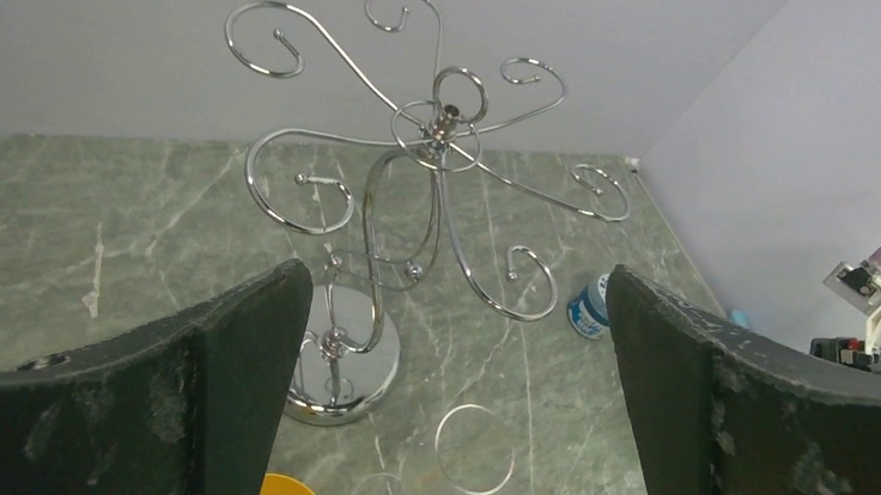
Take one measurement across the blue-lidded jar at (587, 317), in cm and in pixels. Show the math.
Actual size: about 7.4 cm
Endpoints: (587, 285), (588, 339)
Size in the image = sqrt((588 - 587)^2 + (339 - 285)^2) = 54 px
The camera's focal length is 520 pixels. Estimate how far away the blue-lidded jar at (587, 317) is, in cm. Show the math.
Distance = focal length * actual size / size in the image = 520 * 7.4 / 54 = 71.3 cm
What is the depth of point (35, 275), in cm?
46.0
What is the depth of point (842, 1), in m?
0.72
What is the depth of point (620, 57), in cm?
77.2
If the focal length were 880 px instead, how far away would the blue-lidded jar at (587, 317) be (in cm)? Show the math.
Distance = focal length * actual size / size in the image = 880 * 7.4 / 54 = 120.6 cm
